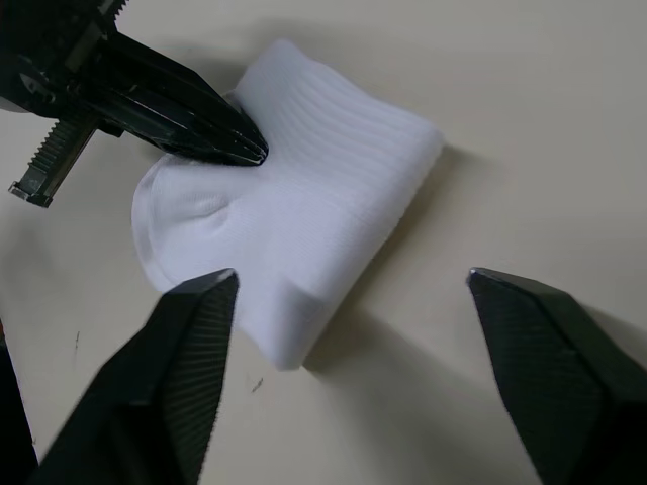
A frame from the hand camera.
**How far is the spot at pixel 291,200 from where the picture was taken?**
Approximately 140 mm.

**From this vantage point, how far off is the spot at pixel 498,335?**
Approximately 88 mm.

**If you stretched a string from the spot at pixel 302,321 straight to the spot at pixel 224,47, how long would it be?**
Approximately 182 mm.

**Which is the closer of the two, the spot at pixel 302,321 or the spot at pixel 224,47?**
The spot at pixel 302,321.

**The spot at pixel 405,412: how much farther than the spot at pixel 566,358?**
Approximately 47 mm.

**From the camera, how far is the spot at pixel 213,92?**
Approximately 159 mm.

